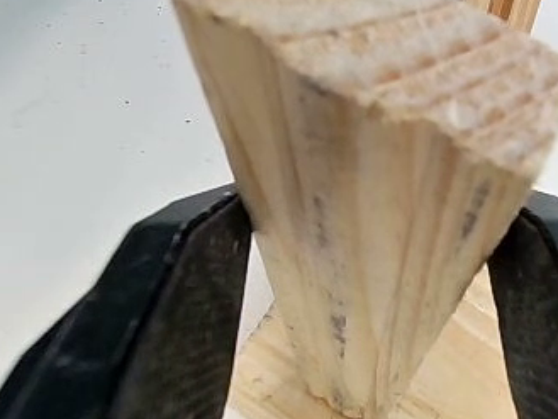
Of point 540,99 and point 226,192, the one farther from the camera is point 226,192.
As the crow flies, point 443,250 to point 258,194 is 1.2 inches.
Of the two, point 258,194 and point 506,185, the farther is point 258,194.
A straight line from point 226,192 to point 540,99 would be 2.1 inches long.
Point 111,75 and point 443,250 differ in depth, and the closer of them is point 443,250.
The direct distance between point 428,190 and point 506,185 works out to 0.4 inches.
The camera is separated from point 428,190 by 2.5 inches.
